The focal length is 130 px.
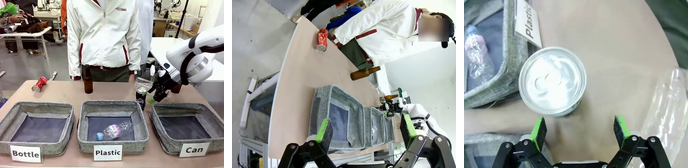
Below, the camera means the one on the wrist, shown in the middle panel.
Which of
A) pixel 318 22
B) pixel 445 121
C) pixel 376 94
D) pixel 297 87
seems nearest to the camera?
pixel 297 87

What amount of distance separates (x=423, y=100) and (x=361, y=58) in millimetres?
3110

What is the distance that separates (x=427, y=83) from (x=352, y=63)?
3.141 meters

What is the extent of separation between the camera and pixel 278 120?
0.329 metres

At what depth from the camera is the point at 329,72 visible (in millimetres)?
620

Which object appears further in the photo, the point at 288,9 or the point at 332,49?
the point at 288,9

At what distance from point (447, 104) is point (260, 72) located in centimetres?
409.8

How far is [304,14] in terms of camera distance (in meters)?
1.679

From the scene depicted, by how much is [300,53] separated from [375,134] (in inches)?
28.35

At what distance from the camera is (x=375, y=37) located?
808mm

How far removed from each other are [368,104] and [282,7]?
1.699 metres

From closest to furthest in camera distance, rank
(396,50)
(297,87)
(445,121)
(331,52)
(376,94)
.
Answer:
(297,87) < (331,52) < (396,50) < (376,94) < (445,121)

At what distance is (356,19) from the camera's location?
678 mm

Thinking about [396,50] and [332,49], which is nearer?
[332,49]

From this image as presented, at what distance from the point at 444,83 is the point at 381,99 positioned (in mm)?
2976

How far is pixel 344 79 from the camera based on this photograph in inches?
29.26

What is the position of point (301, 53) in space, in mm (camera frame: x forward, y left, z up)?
(481, 171, 129)

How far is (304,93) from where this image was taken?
1.477 ft

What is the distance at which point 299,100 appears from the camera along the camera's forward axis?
421 millimetres

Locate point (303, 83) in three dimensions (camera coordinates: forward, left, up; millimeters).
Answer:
(457, 150, 10)

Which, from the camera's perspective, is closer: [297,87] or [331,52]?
[297,87]

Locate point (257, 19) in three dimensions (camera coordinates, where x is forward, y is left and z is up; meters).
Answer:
(1.079, 1.004, 0.775)

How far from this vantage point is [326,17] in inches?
97.71
